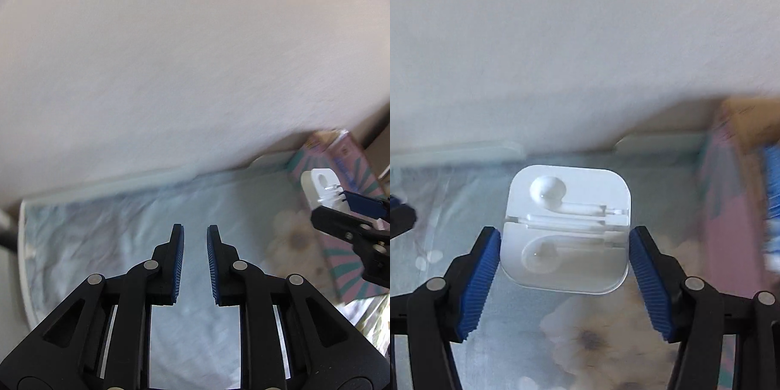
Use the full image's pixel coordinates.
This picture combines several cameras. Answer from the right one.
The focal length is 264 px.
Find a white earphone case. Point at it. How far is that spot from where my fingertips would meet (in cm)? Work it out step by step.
Where the fingertips would meet: pixel (563, 234), depth ~ 12.9 cm
White earphone case: pixel (566, 228), depth ~ 11.3 cm
Forward = object depth - fingertip depth = 11.3 - 12.9 = -1.6 cm
Right of the fingertips ~ 0.1 cm
Down from the fingertips ~ -0.8 cm
Straight-line distance = sqrt(forward**2 + right**2 + down**2) = sqrt((-1.6)**2 + 0.1**2 + (-0.8)**2) = 1.8 cm
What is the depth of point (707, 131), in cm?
24.1
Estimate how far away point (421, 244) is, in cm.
27.4
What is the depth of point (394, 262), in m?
0.265
